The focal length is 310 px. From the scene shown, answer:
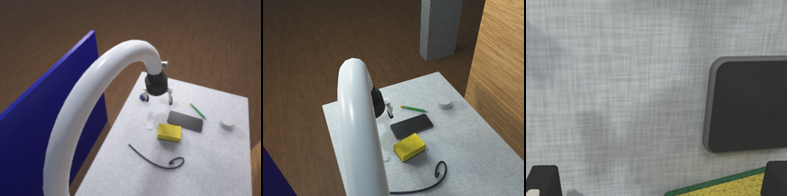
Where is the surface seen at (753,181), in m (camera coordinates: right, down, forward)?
(0.073, 0.063, 0.236)

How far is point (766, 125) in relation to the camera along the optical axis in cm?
22.9

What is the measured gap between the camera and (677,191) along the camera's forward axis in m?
0.236

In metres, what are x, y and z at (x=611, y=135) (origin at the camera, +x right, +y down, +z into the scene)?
(-0.031, 0.026, 0.211)

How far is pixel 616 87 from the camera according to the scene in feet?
0.656

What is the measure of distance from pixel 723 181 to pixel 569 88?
0.136 m

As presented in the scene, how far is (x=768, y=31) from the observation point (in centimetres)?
21.2

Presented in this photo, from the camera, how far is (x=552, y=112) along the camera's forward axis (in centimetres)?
19.6

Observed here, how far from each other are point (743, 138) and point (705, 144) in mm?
29

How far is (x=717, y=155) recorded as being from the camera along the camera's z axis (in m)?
0.238

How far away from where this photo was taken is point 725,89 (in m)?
0.210

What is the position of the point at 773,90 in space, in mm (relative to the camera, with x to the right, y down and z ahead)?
(82, -5, 220)

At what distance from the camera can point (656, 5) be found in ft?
0.617

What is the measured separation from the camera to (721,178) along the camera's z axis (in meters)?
0.244
